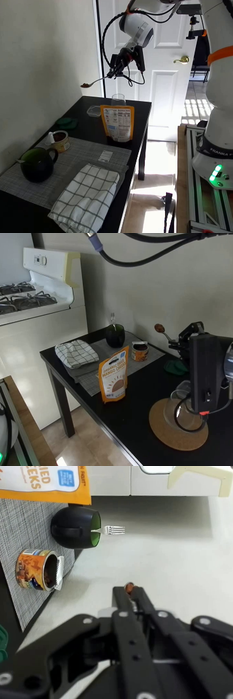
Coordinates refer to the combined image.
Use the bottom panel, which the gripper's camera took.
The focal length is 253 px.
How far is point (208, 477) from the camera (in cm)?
77.1
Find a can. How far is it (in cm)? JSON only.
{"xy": [31, 569], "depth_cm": 48.7}
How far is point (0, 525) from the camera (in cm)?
44.1
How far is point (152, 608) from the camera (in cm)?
13.7
